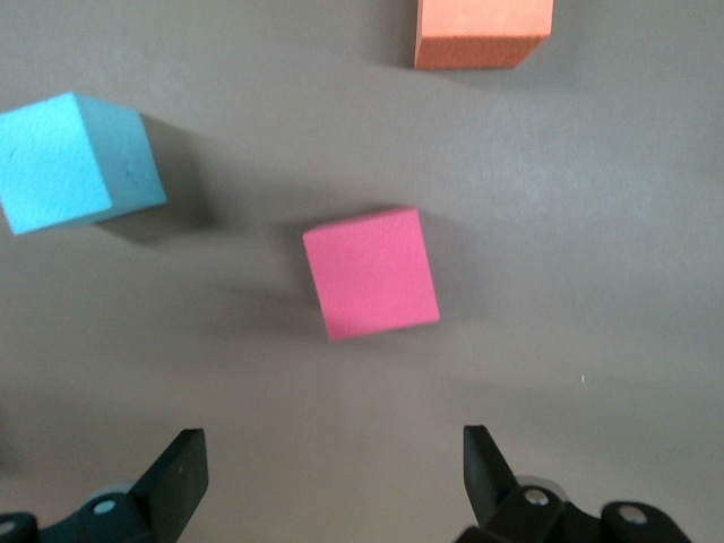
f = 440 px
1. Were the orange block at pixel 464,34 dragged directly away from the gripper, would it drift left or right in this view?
Right
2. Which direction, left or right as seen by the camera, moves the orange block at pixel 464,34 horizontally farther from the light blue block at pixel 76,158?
Right
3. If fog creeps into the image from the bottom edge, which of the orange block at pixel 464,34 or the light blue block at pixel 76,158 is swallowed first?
The light blue block
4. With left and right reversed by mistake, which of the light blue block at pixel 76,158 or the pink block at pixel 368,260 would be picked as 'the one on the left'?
The pink block
